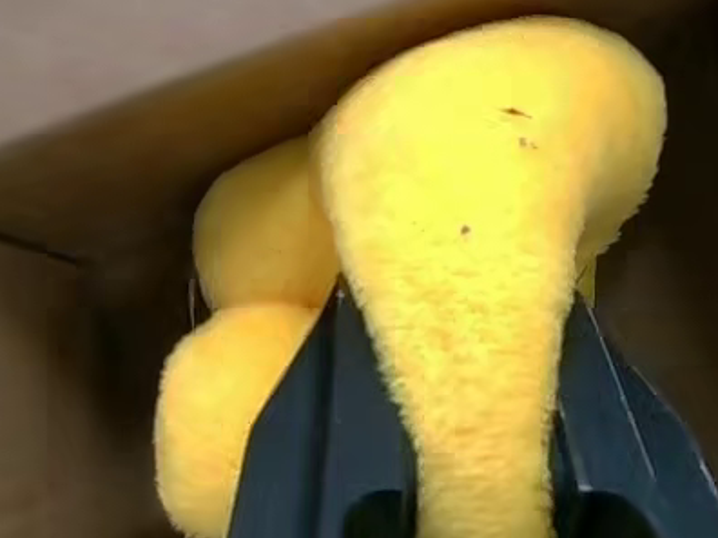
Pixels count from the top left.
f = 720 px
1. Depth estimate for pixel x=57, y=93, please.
3.7 in.
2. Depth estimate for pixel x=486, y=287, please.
2.6 in.
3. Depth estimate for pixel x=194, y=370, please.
3.9 in.
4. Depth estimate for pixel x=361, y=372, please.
2.6 in.
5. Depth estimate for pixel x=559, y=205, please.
2.9 in.
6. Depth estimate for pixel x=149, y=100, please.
3.7 in.
